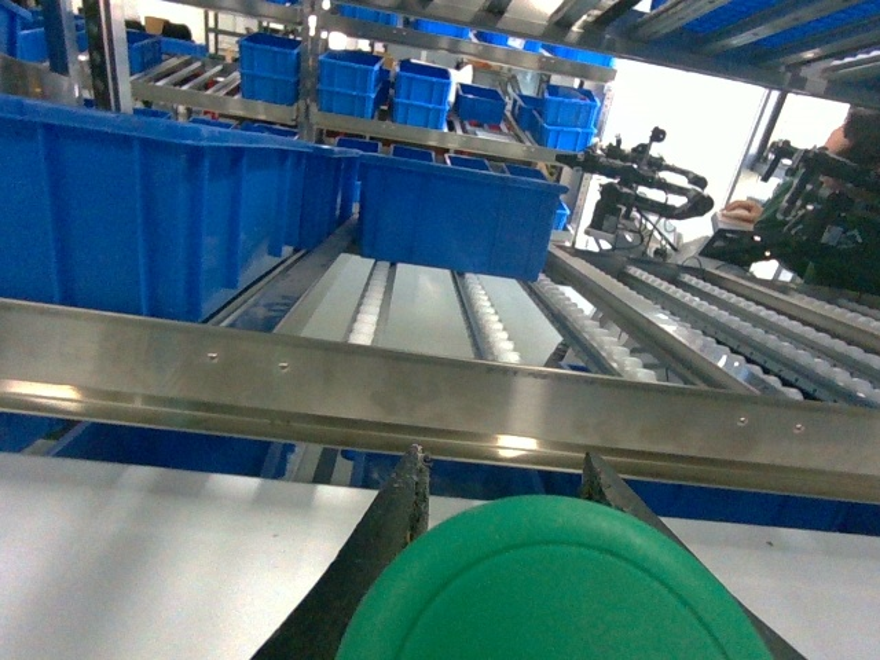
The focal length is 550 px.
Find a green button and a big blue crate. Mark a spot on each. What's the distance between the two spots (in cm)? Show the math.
Green button: at (547, 578), depth ≈ 5.9 cm
Big blue crate: at (481, 220), depth ≈ 86.0 cm
Offset in the image plane ≈ 21.6 cm
Depth offset = 86.0 − 5.9 = 80.1 cm
Straight-line distance = √(offset in the image plane² + depth offset²) = √(21.6² + 80.1²) = 83.0 cm
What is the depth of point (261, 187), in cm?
60.3
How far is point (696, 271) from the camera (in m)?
1.434
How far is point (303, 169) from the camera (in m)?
0.767
